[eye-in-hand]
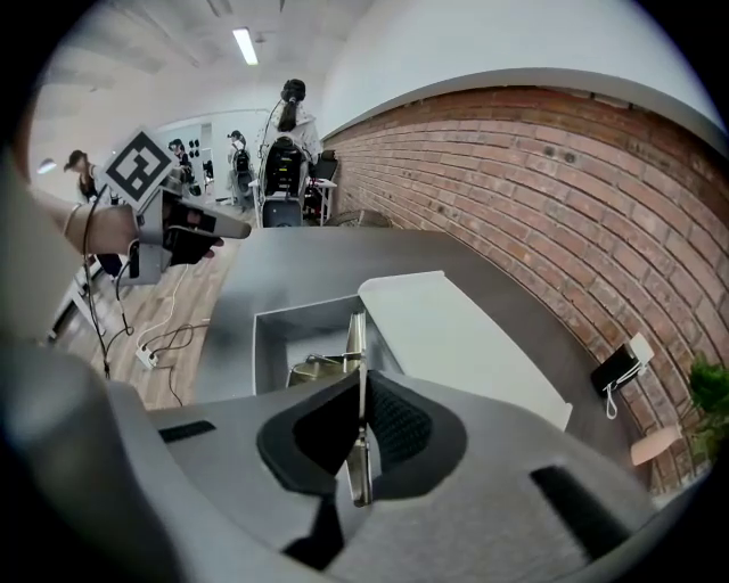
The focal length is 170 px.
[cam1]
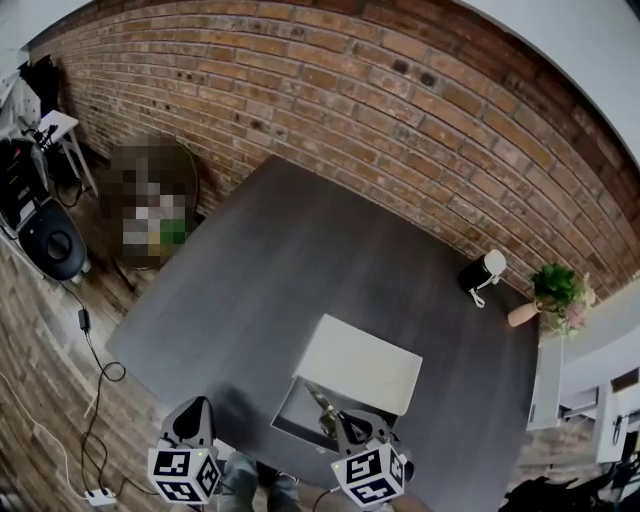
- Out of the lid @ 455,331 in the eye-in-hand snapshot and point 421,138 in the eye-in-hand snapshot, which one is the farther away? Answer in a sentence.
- It's point 421,138 in the eye-in-hand snapshot.
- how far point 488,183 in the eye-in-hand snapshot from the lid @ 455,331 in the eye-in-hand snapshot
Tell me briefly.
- Approximately 676 mm.
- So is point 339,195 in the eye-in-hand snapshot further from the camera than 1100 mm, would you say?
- Yes
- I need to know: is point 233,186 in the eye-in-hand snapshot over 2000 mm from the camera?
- Yes
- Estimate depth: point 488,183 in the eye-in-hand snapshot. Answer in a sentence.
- I'd say 512 mm.
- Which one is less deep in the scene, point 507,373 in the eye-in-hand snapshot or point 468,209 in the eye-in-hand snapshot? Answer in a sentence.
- That's point 507,373 in the eye-in-hand snapshot.
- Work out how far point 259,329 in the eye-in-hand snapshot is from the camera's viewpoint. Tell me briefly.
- Somewhere near 167 mm.
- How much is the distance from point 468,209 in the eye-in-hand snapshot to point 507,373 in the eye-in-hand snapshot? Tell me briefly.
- Roughly 707 mm in a straight line.
